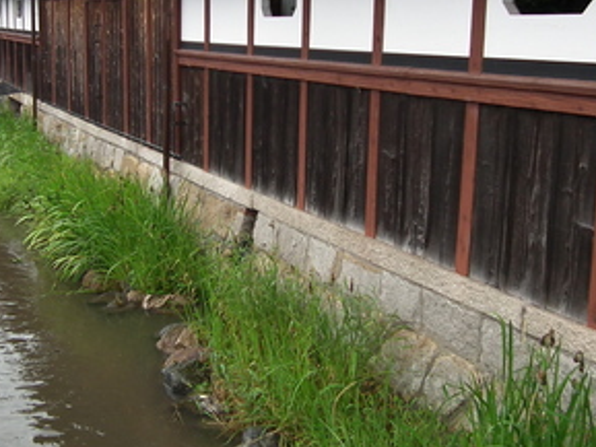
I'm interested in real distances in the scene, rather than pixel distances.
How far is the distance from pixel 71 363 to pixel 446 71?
4540 mm

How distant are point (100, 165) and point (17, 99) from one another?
27.8 ft

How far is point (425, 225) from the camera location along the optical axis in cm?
607

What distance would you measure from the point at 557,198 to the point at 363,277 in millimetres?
2168

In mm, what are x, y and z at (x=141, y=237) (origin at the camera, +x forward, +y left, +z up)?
(9313, 1757, -156)

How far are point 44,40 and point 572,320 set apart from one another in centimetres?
1511

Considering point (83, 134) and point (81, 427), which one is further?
point (83, 134)

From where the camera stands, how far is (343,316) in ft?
21.7

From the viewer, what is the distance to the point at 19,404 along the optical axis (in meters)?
7.07

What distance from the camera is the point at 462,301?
5.67 m

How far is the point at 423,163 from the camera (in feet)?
19.7

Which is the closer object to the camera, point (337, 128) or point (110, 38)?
point (337, 128)

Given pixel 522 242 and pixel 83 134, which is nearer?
pixel 522 242

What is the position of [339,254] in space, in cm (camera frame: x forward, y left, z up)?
(711, -34, -25)

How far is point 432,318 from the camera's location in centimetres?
602

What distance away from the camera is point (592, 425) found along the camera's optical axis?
430cm

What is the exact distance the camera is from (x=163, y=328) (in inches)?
336

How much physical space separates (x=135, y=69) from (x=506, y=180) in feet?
25.7

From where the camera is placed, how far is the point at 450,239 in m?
5.84

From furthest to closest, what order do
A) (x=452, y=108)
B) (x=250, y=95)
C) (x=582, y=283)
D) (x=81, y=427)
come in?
(x=250, y=95) → (x=81, y=427) → (x=452, y=108) → (x=582, y=283)

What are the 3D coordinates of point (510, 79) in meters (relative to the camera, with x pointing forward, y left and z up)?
(5.12, -1.28, 0.88)

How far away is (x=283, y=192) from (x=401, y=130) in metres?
2.04

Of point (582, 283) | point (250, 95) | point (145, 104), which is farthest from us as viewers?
point (145, 104)
